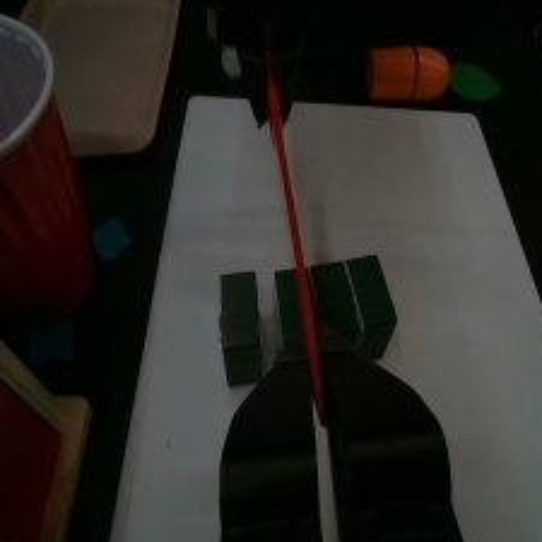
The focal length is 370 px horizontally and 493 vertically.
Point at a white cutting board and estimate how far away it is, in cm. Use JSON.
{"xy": [408, 213], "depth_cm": 29.7}
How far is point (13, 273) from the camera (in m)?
0.193
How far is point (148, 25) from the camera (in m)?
0.380
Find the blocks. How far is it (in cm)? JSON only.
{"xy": [251, 321], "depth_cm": 20.1}
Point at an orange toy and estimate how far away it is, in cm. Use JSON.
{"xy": [408, 71], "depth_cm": 34.6}
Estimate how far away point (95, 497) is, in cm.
19.3
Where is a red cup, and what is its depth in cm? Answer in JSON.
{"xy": [20, 155], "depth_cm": 16.7}
